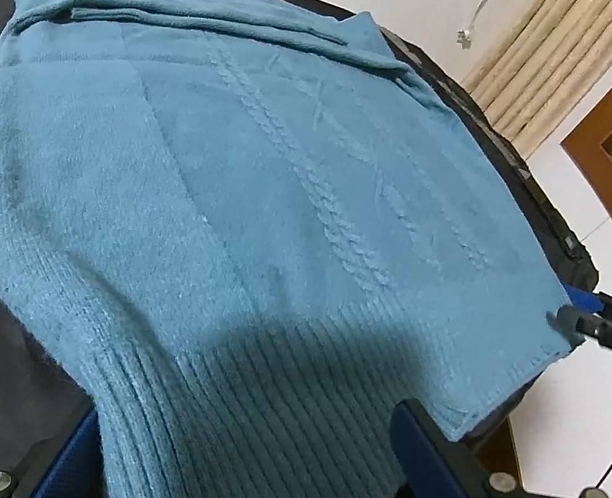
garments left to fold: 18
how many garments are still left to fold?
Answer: 18 garments
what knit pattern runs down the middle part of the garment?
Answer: Raised cable-knit braids
Nearer to camera: the spot at (426, 267), or the teal knit sweater located at (233, 197)?
Answer: teal knit sweater located at (233, 197)
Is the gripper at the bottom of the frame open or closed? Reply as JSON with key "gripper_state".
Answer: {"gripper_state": "open"}
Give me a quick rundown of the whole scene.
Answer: A blue knit garment is laid out on a dark surface, with part of it folded over at the far end. Dark gripper parts show along the bottom and at the right edge. A pale wall or floor area, beige vertical folds and a brown patch are visible at the upper right.
